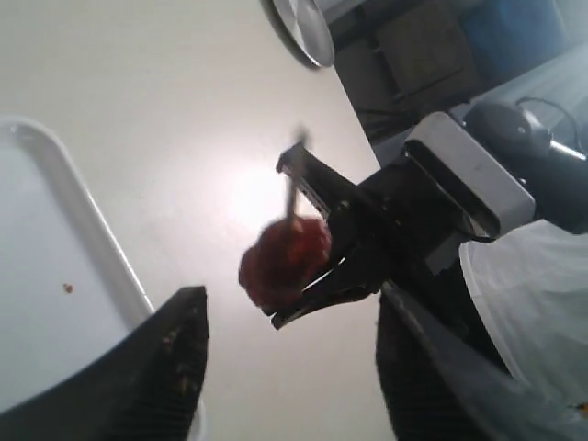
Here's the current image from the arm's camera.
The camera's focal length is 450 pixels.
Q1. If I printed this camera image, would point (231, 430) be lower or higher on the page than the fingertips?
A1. Lower.

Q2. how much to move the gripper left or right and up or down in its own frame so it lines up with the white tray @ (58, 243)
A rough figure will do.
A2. Left: 15 centimetres, down: 6 centimetres.

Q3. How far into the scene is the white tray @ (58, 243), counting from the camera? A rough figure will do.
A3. 30 centimetres.

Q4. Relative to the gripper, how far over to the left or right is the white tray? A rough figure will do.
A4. Left: 15 centimetres.

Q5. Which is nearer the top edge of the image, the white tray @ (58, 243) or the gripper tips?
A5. The white tray @ (58, 243).

